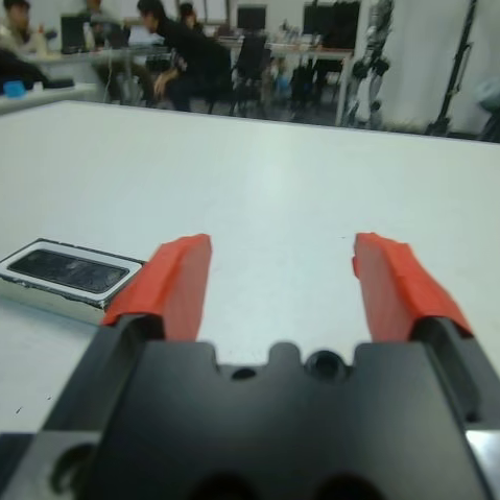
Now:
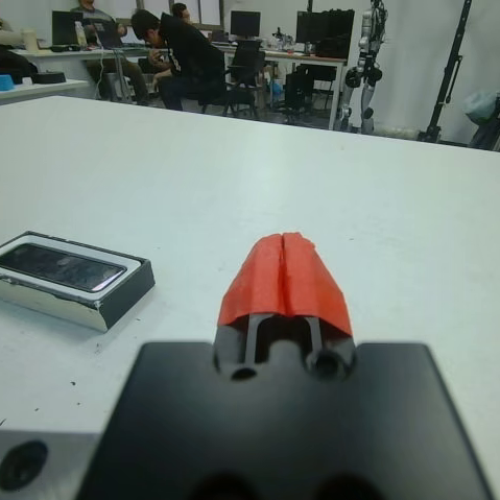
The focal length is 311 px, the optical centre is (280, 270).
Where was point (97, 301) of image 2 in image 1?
[102, 301]
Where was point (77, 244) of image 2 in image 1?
[85, 249]
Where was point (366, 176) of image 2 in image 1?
[366, 173]
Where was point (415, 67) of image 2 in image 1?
[424, 56]
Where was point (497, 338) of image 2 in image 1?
[481, 332]
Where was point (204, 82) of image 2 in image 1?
[209, 82]
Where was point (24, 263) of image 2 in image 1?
[37, 268]
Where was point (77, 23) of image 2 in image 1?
[85, 25]
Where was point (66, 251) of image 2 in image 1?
[74, 255]
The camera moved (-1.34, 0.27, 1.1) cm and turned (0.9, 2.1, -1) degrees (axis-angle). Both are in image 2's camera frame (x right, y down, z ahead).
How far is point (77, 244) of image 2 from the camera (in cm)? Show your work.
In image 1: (85, 249)
Lens distortion: small
Corrected for the turn = (85, 249) rotated by (-0.9, -2.1, 1) degrees = (69, 250)
Parallax in x = 69 − 77 = -8 px, too small to triangulate
Estimated depth ≈ 21.7 cm
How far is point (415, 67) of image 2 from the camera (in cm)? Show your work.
In image 1: (424, 56)
Lens distortion: small
Corrected for the turn = (424, 56) rotated by (-0.9, -2.1, 1) degrees = (413, 69)
Parallax in x = 413 − 415 = -2 px, too small to triangulate
Estimated depth ≈ 264.6 cm
